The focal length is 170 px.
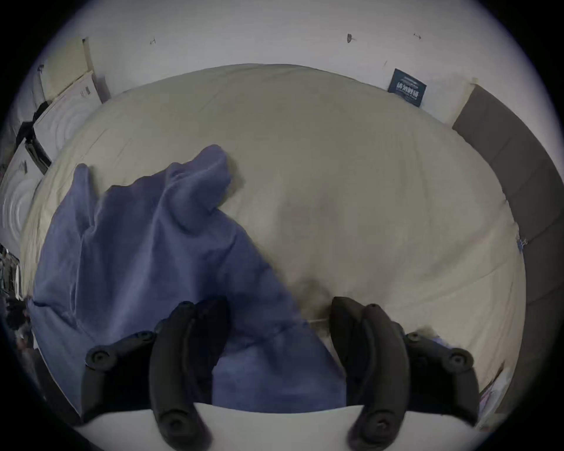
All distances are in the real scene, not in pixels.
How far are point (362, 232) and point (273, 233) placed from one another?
72 millimetres

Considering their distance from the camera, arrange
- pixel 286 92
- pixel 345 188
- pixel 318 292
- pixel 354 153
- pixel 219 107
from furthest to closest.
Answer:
pixel 286 92
pixel 219 107
pixel 354 153
pixel 345 188
pixel 318 292

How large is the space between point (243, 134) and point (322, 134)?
0.316 feet

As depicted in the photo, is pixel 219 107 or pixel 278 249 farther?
pixel 219 107

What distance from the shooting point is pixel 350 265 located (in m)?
0.12

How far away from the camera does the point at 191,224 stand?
12.6 cm

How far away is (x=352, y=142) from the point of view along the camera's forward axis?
183 mm

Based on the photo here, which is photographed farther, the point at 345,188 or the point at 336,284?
the point at 345,188

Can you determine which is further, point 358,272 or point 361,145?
point 361,145

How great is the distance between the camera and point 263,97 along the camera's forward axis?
238 mm

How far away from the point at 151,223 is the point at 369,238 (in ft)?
0.63

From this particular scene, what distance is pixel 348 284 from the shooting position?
0.11 metres

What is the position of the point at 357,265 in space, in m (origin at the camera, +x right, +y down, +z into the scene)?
(0.058, 0.031, 0.118)

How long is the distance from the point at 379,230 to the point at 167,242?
0.591ft

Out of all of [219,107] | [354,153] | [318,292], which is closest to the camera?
[318,292]

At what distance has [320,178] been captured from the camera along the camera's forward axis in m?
0.15

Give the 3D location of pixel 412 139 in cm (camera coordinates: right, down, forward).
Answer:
(23.7, -15.7, 21.6)

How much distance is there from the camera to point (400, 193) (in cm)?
14.8

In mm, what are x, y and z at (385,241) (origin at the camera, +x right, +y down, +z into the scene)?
(88, 13, 125)

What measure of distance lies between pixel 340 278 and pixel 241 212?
91 mm

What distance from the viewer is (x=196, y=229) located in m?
0.13

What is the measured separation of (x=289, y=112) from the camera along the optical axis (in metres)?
0.21

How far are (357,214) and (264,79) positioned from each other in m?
0.41
